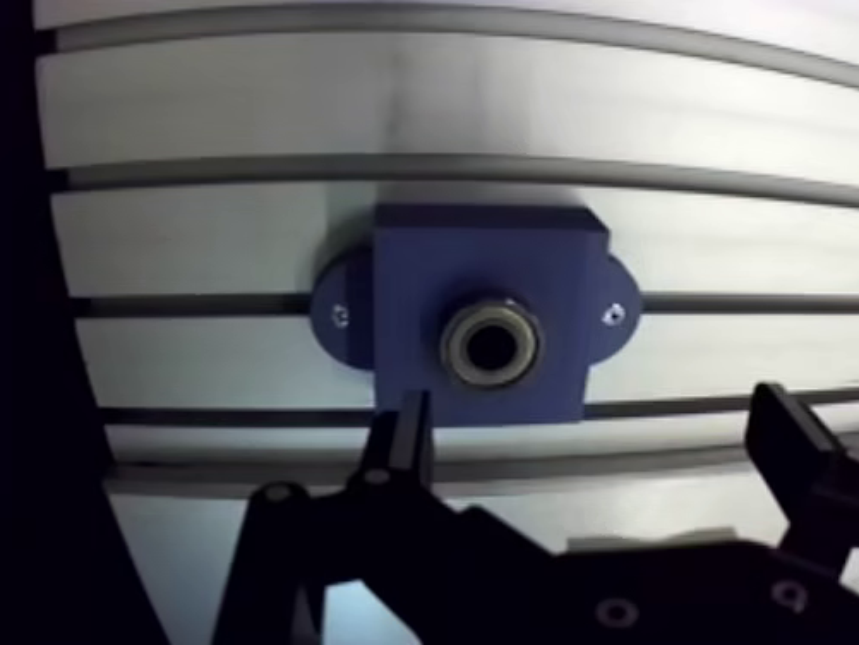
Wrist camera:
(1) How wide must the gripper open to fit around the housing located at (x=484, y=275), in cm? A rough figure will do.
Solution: 8
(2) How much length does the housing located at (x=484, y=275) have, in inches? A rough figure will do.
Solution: 5
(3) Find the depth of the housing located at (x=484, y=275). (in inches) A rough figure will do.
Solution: 8
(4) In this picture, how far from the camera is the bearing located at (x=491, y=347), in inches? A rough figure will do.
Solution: 9
